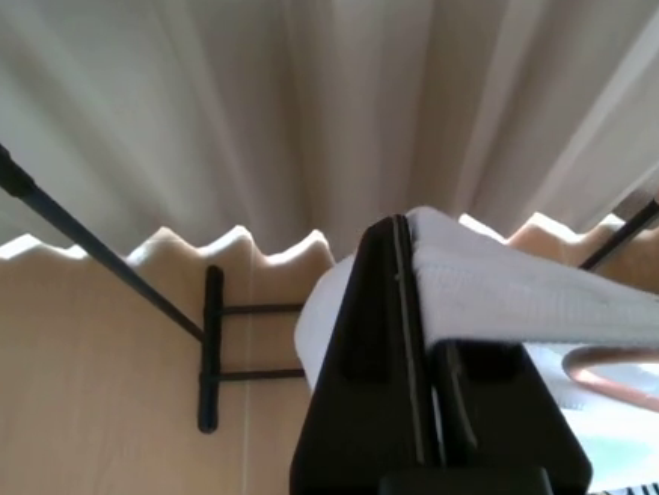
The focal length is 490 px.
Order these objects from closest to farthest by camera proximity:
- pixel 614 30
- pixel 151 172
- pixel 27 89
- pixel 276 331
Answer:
pixel 614 30 → pixel 27 89 → pixel 151 172 → pixel 276 331

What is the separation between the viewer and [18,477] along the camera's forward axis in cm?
114.2

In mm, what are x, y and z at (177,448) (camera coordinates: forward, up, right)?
(1141, -459, -342)

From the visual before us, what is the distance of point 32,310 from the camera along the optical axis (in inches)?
52.22

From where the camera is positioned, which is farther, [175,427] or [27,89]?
[175,427]

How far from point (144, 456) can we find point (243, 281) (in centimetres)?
45.9

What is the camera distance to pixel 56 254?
1.396 m

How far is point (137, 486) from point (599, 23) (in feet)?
4.039

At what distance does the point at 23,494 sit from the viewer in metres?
1.127

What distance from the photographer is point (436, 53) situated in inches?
26.36

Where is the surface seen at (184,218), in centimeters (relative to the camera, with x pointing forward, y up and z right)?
(117.3, 6.8, -33.0)

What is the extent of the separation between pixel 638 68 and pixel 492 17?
254 millimetres

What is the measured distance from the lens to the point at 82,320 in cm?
130.1

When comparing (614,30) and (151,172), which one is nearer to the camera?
(614,30)

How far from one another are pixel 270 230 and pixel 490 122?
591 millimetres

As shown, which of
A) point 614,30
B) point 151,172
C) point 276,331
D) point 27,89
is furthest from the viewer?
point 276,331

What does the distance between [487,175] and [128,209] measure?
77.7cm

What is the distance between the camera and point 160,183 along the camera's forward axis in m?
1.011

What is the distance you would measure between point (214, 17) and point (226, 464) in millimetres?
922

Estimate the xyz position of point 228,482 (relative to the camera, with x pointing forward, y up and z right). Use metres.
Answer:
(1.103, -0.522, -0.221)

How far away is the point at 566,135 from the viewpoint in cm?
82.7

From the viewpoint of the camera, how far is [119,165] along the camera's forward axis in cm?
93.4

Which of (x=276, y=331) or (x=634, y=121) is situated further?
(x=276, y=331)
